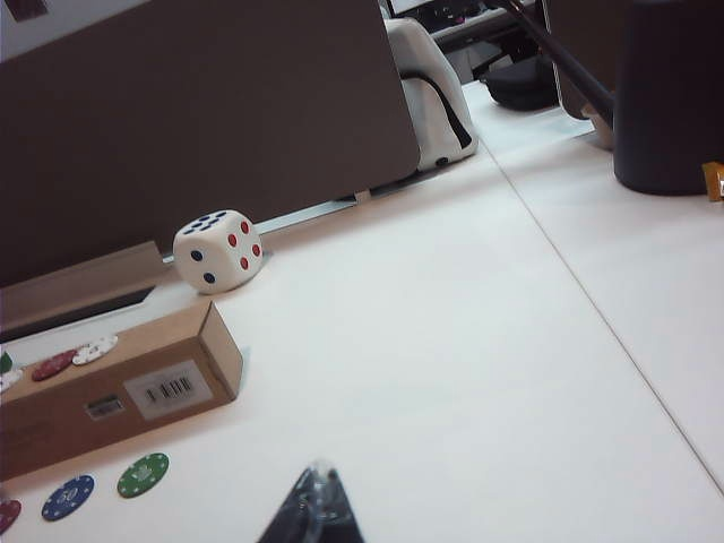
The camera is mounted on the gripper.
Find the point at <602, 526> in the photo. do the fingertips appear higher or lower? higher
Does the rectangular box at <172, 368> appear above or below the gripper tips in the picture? above
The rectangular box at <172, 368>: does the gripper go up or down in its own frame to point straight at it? down
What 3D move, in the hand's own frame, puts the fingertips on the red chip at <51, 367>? left: 26.3 cm, down: 21.5 cm and forward: 26.0 cm
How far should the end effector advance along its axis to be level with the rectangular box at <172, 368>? 24.2 cm
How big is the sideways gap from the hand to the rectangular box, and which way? left: 15.1 cm
